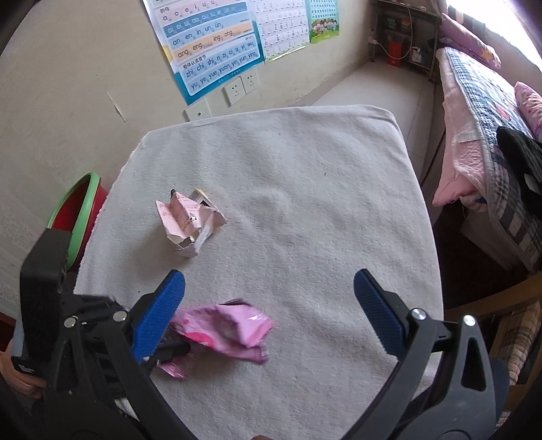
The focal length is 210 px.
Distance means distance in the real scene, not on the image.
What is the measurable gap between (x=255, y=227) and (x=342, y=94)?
1.307 m

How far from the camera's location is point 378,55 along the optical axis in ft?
4.611

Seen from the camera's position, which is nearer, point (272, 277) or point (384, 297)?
point (384, 297)

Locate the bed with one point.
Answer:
(474, 111)

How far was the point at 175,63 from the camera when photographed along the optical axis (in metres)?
0.450

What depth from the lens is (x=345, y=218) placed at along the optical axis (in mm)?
227

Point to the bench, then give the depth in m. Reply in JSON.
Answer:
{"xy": [305, 169], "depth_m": 0.274}

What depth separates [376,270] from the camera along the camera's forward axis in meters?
0.190

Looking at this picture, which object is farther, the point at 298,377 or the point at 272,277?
the point at 272,277

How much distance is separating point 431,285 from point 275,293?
0.173 metres

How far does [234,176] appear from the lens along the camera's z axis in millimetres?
291

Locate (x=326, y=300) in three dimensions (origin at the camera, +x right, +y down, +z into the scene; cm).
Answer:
(5.5, 8.6, 18.5)

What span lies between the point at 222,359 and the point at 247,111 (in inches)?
33.31

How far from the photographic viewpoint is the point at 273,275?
20.9cm

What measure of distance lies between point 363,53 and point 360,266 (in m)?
2.054

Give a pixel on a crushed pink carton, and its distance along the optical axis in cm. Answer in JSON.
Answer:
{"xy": [189, 223], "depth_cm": 21.9}

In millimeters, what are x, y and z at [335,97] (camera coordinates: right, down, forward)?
(422, -735, 1143)

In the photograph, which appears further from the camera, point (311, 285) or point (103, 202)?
point (103, 202)

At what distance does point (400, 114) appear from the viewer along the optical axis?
995mm

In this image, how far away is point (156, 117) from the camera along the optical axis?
51.1 centimetres
